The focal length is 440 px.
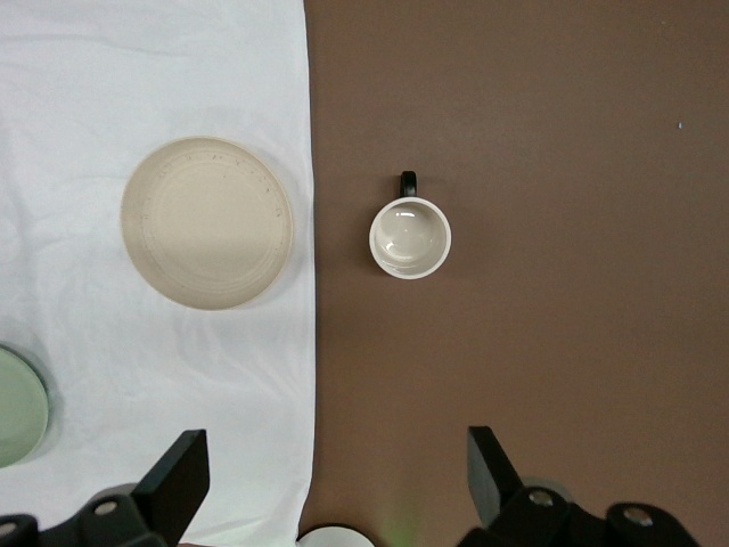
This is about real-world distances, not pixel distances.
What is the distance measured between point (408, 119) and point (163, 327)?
442mm

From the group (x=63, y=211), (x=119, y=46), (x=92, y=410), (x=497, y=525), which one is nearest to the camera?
(x=497, y=525)

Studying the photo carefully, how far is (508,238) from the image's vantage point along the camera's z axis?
0.594m

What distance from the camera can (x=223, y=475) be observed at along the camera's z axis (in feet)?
2.189

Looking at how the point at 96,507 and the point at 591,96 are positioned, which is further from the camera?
the point at 591,96

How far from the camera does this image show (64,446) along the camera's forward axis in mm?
662

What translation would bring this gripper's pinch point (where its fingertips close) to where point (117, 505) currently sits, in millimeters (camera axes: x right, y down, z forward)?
(-49, -4, -59)

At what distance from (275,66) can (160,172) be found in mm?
202

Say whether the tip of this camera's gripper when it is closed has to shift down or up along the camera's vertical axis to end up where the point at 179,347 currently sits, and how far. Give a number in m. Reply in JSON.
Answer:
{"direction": "down", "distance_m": 0.043}

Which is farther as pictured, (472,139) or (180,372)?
(180,372)

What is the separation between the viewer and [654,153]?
0.568m

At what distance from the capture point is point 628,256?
59.5cm

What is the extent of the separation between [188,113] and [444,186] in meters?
0.346

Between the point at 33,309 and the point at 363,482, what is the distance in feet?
1.780

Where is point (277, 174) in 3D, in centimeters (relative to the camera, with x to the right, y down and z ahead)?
(-11.7, -13.1, 57.4)

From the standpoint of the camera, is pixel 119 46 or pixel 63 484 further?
pixel 63 484

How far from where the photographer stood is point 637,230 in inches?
23.13

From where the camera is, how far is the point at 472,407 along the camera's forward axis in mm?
643

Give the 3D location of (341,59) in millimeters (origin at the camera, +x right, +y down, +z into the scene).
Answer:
(-33, -272, 554)

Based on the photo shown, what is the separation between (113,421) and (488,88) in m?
0.707

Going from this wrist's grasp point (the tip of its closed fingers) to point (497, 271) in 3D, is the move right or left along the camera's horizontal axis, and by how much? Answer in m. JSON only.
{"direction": "right", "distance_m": 0.188}

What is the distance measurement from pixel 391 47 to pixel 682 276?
497 mm

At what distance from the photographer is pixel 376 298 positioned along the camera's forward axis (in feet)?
2.014

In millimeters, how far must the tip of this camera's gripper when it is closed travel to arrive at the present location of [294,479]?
571

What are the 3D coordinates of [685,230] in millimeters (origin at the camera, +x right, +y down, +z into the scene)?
(427, -60, 586)

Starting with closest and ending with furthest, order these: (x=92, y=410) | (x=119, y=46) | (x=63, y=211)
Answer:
(x=119, y=46) < (x=63, y=211) < (x=92, y=410)

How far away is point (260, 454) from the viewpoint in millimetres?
659
